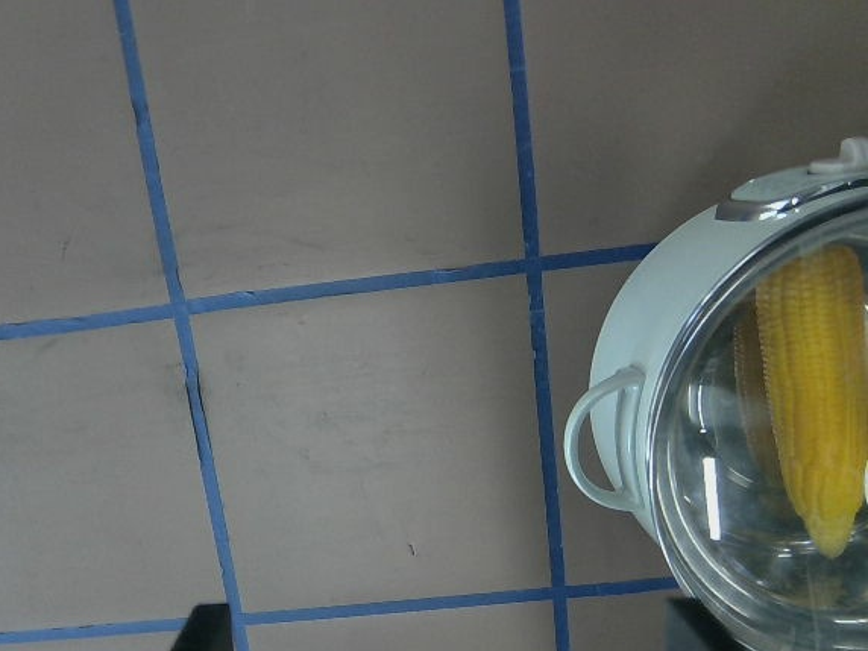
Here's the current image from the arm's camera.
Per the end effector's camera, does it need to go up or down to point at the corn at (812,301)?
Up
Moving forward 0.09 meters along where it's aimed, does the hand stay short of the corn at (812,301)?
Yes
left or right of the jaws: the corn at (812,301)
Right
